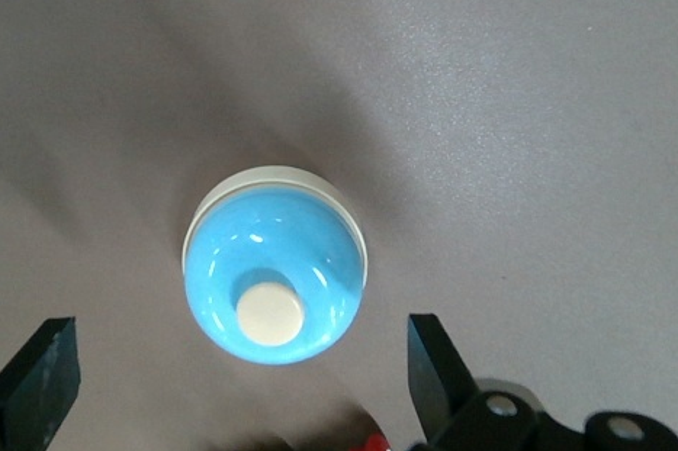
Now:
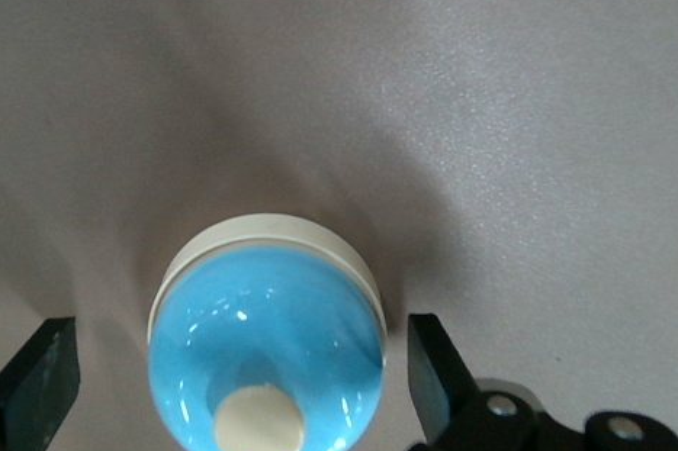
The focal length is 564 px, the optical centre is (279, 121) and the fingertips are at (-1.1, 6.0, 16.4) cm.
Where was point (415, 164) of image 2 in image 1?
[386, 124]
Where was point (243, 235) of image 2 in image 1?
[252, 180]
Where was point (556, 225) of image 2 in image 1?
[497, 170]
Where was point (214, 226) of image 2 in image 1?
[229, 177]
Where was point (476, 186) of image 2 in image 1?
[434, 140]
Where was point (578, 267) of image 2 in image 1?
[516, 203]
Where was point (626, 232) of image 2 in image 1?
[552, 174]
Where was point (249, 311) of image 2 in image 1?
[261, 234]
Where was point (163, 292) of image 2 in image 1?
[194, 226]
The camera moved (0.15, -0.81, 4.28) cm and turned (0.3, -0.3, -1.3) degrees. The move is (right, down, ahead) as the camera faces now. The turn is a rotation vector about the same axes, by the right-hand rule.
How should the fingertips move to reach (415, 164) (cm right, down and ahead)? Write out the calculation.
Same point in image 1: (386, 124)
Lens distortion: small
Without the rotation = (386, 124) rotated by (-0.3, 0.3, 1.3) degrees = (389, 129)
Parallax in y = 129 - 164 = -35 px
Pixels from centre = 129 - 121 = 8 px
Depth = (focal length * move down - pixels from centre * move ahead) / parallax = (564 * (-0.81) - 8 * 4.28) / (-35) = (-456.84 - 34.24) / (-35) = -491.08 / (-35) = 14.0 cm
Right of the camera = (x - centre x) * depth / focal length = (415 - 279) * 14.0 / 564 = 3.4 cm
Down from the camera = (y - centre y) * depth / focal length = (164 - 121) * 14.0 / 564 = 1.1 cm
From the fingertips = (right, down, depth) - fingertips = (3.4, 1.1, 14.0) - (-1.1, 6.0, 16.4) = (4.5, -4.9, -2.4) cm
Is that point where the fingertips would close? no
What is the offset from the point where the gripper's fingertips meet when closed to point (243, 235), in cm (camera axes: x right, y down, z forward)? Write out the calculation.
Same point in image 1: (252, 180)
Lens distortion: small
Without the rotation = (252, 180) rotated by (-0.3, 0.3, 1.3) degrees = (254, 182)
Parallax in y = 182 - 235 = -53 px
Pixels from centre = 182 - 121 = 61 px
Depth = (focal length * move down - pixels from centre * move ahead) / parallax = (564 * (-0.81) - 61 * 4.28) / (-53) = (-456.84 - 261.08) / (-53) = -717.92 / (-53) = 13.5 cm
Right of the camera = (x - centre x) * depth / focal length = (243 - 279) * 13.5 / 564 = -0.9 cm
Down from the camera = (y - centre y) * depth / focal length = (235 - 121) * 13.5 / 564 = 2.7 cm
From the fingertips = (right, down, depth) - fingertips = (-0.9, 2.7, 13.5) - (-1.1, 6.0, 16.4) = (0.2, -3.3, -2.9) cm
Is that point where the fingertips would close? no
